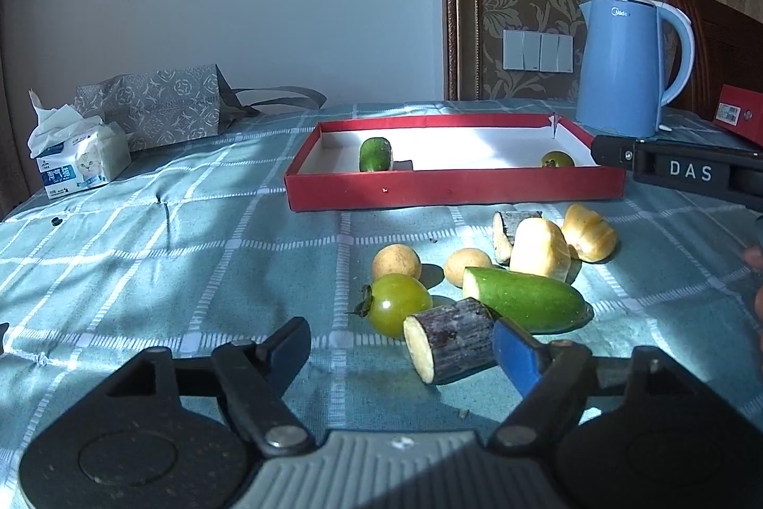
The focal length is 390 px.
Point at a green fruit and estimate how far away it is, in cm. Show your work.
Position in the image: (375, 154)
Endpoints: (359, 154), (392, 154)
Span in the image = 392 - 359 = 33 px
Physical span ≈ 3.1 cm
Distance from the camera = focal length × physical span / span in the image = 390 × 3.1 / 33 = 36.6 cm
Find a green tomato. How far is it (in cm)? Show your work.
Position in the image: (395, 297)
Endpoints: (371, 324), (414, 278)
Span in the image = √((414 - 371)² + (324 - 278)²) = 63 px
Physical span ≈ 3.3 cm
Distance from the camera = focal length × physical span / span in the image = 390 × 3.3 / 63 = 20.4 cm
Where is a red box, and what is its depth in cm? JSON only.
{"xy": [497, 173], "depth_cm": 31.5}
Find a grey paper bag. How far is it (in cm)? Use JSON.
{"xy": [164, 106], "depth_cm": 52.7}
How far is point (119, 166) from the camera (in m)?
0.464
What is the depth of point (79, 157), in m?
0.399
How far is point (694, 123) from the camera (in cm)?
65.2
